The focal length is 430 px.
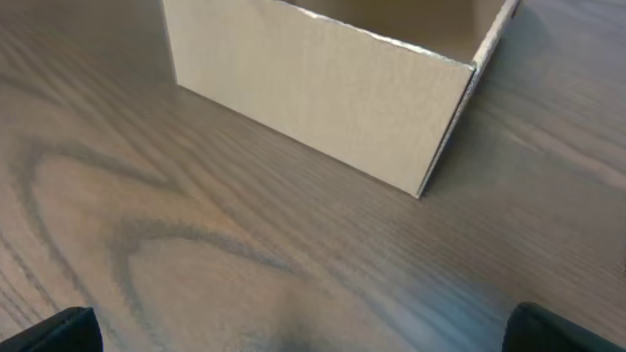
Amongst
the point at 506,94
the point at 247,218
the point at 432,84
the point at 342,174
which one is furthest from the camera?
the point at 506,94

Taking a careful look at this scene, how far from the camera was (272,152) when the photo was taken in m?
0.286

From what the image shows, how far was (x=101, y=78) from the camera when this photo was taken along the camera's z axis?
12.44 inches

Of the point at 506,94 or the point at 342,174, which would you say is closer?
the point at 342,174

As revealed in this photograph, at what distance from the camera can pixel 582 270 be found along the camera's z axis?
0.250 m

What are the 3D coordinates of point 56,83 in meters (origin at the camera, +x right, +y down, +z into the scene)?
(-0.188, -0.068, 0.308)

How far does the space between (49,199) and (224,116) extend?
121mm

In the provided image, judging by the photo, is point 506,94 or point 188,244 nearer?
point 188,244

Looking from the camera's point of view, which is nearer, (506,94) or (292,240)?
(292,240)

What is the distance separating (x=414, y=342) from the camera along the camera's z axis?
21.5cm

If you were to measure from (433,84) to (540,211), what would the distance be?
12.7 cm

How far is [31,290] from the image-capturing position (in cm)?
21.1

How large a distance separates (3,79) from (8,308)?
187mm

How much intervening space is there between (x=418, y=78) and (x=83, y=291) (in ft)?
0.650

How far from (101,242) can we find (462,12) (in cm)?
28.2

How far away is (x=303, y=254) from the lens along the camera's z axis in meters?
0.240

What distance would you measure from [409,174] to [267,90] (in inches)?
4.01

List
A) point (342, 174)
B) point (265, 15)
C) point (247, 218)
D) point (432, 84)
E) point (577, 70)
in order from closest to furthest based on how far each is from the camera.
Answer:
1. point (432, 84)
2. point (265, 15)
3. point (247, 218)
4. point (342, 174)
5. point (577, 70)

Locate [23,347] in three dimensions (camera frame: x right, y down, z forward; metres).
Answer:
(-0.049, 0.029, 0.070)

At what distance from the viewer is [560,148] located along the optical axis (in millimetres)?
313

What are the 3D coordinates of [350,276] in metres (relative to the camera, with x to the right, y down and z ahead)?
(0.020, 0.054, 0.234)

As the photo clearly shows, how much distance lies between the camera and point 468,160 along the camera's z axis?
0.297 meters

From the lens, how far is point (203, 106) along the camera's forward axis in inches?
12.10
